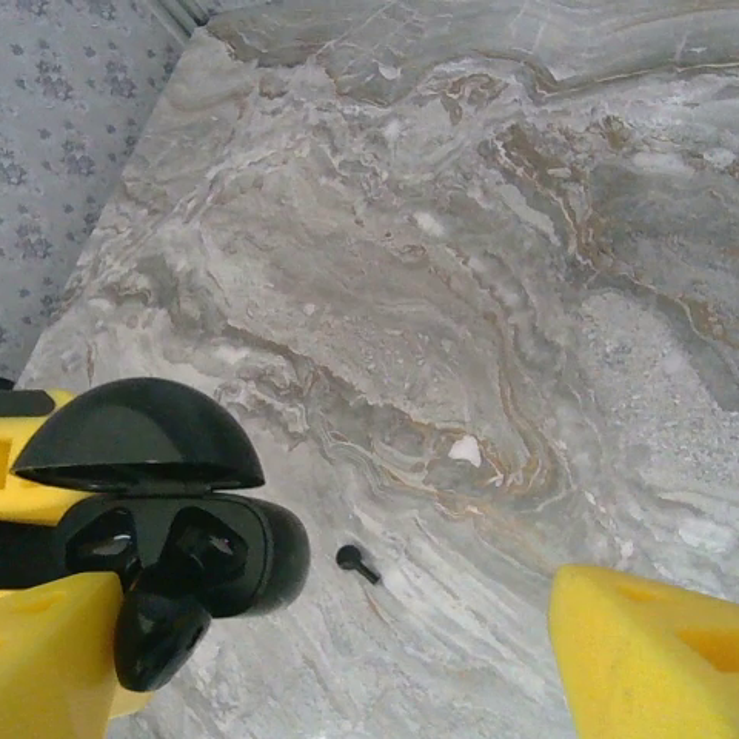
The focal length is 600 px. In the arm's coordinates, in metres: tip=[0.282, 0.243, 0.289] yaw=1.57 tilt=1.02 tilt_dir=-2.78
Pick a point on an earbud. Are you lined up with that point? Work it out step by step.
Earbud: pixel (160, 616)
Where the gripper would land, going straight down: (610, 647)
Offset right in the picture ≈ -0.021 m
Offset up in the picture ≈ -0.003 m
Picture right, in the arm's axes = (cos(yaw), sin(yaw)) = (cos(1.57), sin(1.57)) = (0.001, 1.000)
Picture up, in the arm's axes = (-sin(yaw), cos(yaw)) = (-1.000, 0.001)
Move = offset right × picture right + offset up × picture up = -0.021 × (0.001, 1.000) + (-0.003) × (-1.000, 0.001) = (0.003, -0.021) m
Goal = tip + move = (0.282, 0.243) + (0.003, -0.021) = (0.285, 0.222) m
Length of the move = √(0.003² + (-0.021)²) = 0.021 m
Lined up (within 0.02 m)? 0.021 ≥ 0.02, so no
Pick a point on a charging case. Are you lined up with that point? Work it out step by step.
Charging case: pixel (253, 555)
Where the gripper would land, going straight down: (610, 647)
Offset right in the picture ≈ -0.013 m
Offset up in the picture ≈ 0.007 m
Picture right, in the arm's axes = (cos(yaw), sin(yaw)) = (cos(1.57), sin(1.57)) = (0.001, 1.000)
Picture up, in the arm's axes = (-sin(yaw), cos(yaw)) = (-1.000, 0.001)
Move = offset right × picture right + offset up × picture up = -0.013 × (0.001, 1.000) + 0.007 × (-1.000, 0.001) = (-0.007, -0.013) m
Goal = tip + move = (0.282, 0.243) + (-0.007, -0.013) = (0.275, 0.230) m
Length of the move = √((-0.007)² + (-0.013)²) = 0.015 m
Lined up (within 0.02 m)? 0.015 < 0.02, so yes
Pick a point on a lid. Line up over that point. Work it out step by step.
Lid: pixel (139, 439)
Where the gripper would land, going straight down: (610, 647)
Offset right in the picture ≈ -0.020 m
Offset up in the picture ≈ 0.022 m
Picture right, in the arm's axes = (cos(yaw), sin(yaw)) = (cos(1.57), sin(1.57)) = (0.001, 1.000)
Picture up, in the arm's axes = (-sin(yaw), cos(yaw)) = (-1.000, 0.001)
Move = offset right × picture right + offset up × picture up = -0.020 × (0.001, 1.000) + 0.022 × (-1.000, 0.001) = (-0.022, -0.020) m
Goal = tip + move = (0.282, 0.243) + (-0.022, -0.020) = (0.260, 0.223) m
Length of the move = √((-0.022)² + (-0.020)²) = 0.030 m
Lined up already (within 0.02 m)? 0.030 ≥ 0.02, so no
